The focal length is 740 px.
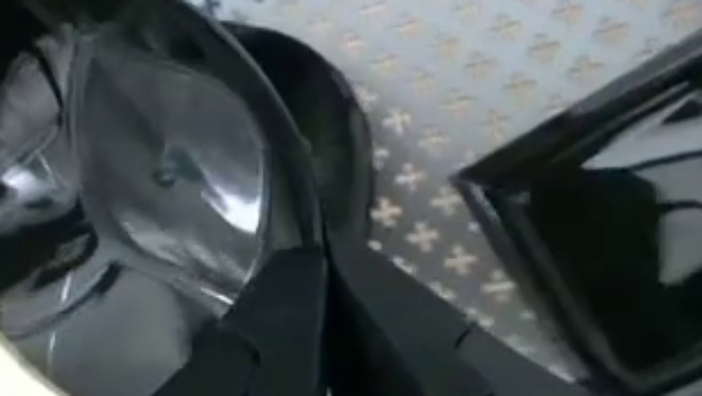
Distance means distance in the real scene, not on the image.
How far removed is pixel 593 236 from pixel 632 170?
0.68 inches

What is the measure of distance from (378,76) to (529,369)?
145mm

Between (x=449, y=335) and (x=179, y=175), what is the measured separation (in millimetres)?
67

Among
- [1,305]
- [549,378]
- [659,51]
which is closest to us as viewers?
[549,378]

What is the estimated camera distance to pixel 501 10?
0.20 metres

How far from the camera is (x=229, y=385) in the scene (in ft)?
0.21

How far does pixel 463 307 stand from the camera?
200mm

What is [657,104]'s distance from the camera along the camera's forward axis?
6.92 inches

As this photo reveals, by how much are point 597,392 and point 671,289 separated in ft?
0.09

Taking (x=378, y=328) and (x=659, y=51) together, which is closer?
(x=378, y=328)

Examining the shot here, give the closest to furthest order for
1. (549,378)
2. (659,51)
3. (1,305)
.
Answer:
(549,378) < (1,305) < (659,51)

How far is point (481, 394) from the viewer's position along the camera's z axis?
0.07m

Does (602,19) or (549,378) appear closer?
(549,378)

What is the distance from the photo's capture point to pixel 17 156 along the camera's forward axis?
0.437ft

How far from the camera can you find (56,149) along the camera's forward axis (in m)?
0.13

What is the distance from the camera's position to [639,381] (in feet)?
0.57

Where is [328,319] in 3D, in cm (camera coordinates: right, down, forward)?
(-0.3, 1.4, 8.7)

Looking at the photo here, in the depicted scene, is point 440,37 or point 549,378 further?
point 440,37

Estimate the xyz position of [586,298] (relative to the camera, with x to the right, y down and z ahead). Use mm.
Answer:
(52, 22, 178)

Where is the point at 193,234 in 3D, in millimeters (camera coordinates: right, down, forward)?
(-28, 6, 128)

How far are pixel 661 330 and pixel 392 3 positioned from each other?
0.10m

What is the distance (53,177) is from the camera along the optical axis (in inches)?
5.22

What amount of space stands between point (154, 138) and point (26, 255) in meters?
0.03
